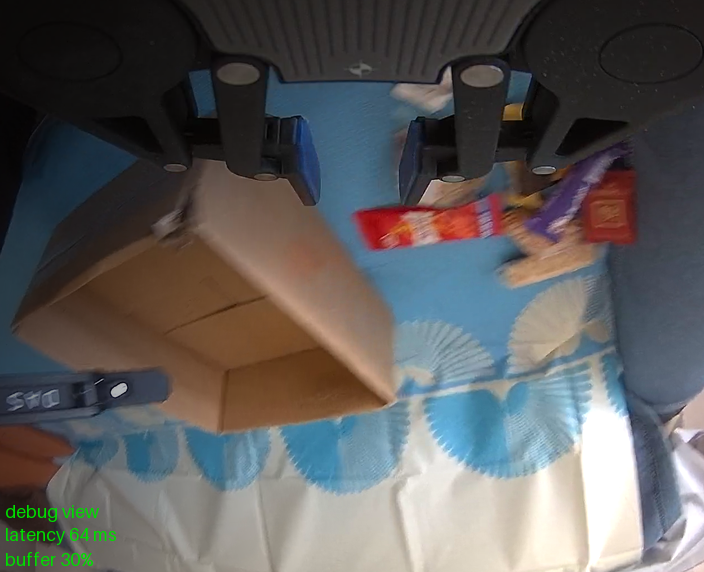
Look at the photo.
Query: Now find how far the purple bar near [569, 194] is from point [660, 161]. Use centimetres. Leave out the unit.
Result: 9.9
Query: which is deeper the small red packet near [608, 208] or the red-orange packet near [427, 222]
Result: red-orange packet
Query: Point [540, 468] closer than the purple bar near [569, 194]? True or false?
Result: False.
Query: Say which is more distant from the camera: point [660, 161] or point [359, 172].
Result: point [359, 172]
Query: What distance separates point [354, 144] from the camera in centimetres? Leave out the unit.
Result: 34.2
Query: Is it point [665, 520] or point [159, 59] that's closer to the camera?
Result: point [159, 59]
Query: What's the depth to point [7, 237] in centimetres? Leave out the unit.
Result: 38.1
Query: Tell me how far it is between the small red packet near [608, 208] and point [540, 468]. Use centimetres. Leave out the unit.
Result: 41.8
